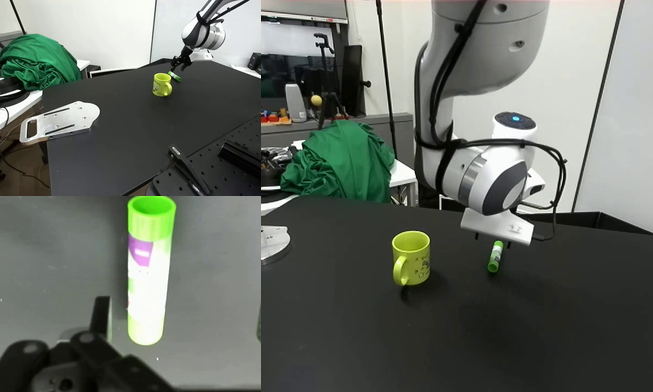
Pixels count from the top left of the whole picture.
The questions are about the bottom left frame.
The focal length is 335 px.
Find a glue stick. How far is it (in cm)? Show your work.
Location: (148, 277)
Endpoints: (127, 269), (169, 269)
Apparent size = 169 - 127 = 42 px
Physical size ~ 2.4 cm
Distance = focal length * physical size / apparent size = 335 * 2.4 / 42 = 19.1 cm
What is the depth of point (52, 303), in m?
0.241
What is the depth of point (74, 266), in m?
0.221
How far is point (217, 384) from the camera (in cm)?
33.6
